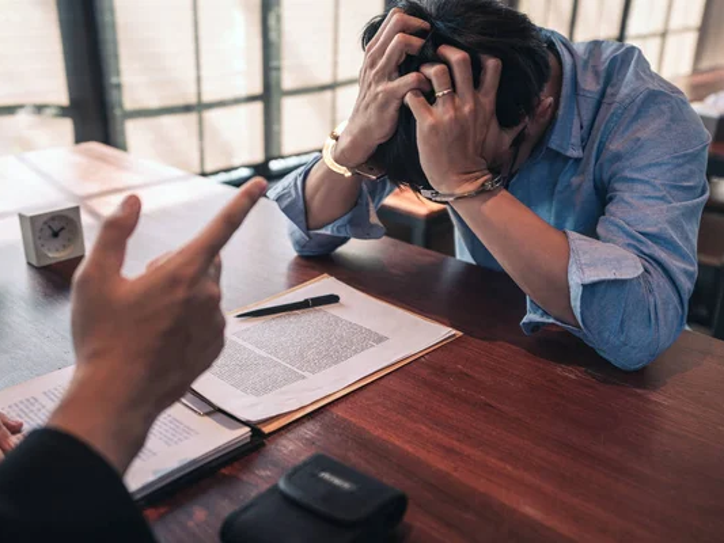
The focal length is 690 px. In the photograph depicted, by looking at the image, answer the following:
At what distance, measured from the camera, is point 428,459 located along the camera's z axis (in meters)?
0.71

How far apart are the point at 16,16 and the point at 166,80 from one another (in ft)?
1.72

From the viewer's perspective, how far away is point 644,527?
2.06ft

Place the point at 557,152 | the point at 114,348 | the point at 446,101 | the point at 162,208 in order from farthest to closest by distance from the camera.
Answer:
1. the point at 162,208
2. the point at 557,152
3. the point at 446,101
4. the point at 114,348

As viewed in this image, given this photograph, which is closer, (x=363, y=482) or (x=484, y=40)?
(x=363, y=482)

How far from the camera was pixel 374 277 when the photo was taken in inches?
46.5

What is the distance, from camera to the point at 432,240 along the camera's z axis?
2.40m

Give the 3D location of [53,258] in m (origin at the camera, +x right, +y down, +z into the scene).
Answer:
(-0.54, -0.02, 1.20)

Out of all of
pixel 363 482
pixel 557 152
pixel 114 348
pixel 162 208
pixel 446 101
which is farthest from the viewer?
pixel 162 208

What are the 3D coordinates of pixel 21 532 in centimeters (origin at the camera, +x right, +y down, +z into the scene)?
(-22, 17, 45)

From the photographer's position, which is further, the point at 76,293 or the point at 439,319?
the point at 439,319

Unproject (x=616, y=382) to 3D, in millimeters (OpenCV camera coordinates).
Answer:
(324, 141, 883)

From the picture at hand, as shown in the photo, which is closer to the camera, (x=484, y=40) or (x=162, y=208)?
(x=484, y=40)

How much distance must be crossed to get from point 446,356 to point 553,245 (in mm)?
210

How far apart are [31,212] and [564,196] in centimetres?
90

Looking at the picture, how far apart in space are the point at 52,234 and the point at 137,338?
78 cm

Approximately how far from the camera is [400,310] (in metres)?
1.05

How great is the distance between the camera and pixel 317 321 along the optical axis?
100 centimetres

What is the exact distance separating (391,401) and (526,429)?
0.16 m

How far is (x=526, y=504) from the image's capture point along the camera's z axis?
650mm

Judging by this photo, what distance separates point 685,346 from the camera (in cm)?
98

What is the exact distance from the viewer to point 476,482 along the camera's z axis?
0.68 m
